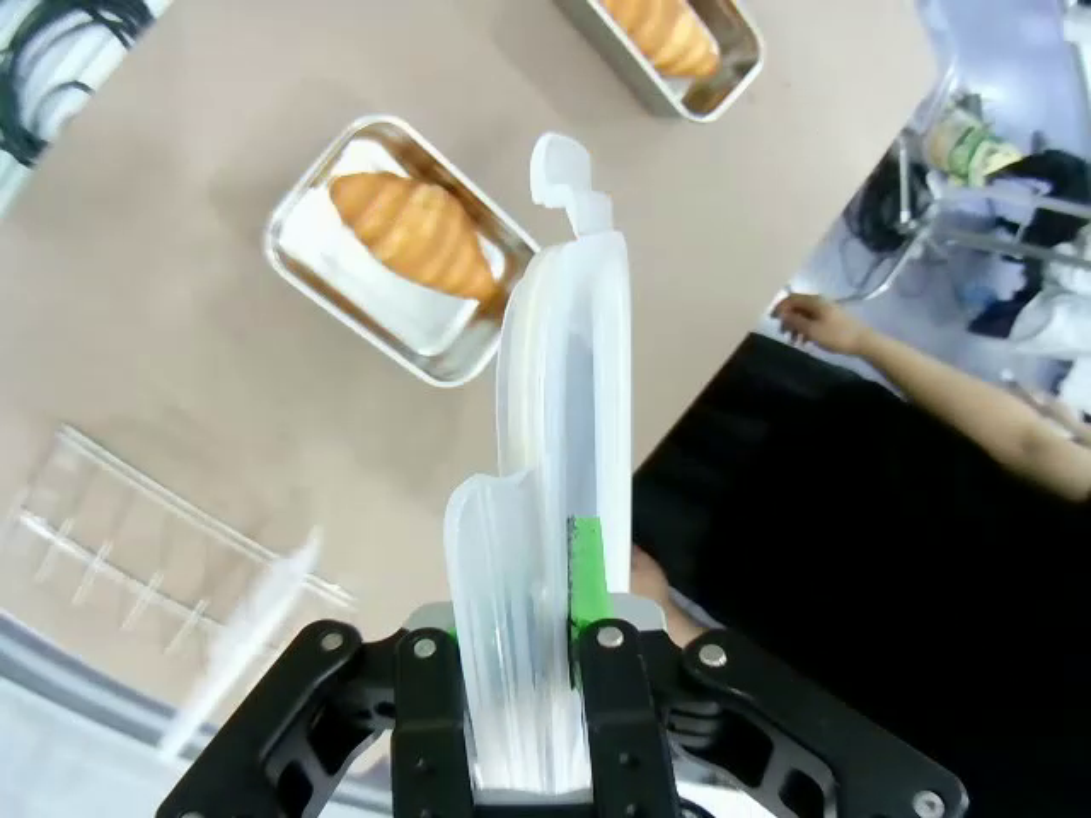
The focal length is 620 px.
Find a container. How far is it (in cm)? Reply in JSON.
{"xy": [440, 336], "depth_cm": 48.8}
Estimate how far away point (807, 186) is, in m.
0.608
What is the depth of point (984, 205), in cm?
231.7
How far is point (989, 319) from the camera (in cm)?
227.5
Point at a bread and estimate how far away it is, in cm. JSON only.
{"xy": [411, 222], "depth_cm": 40.6}
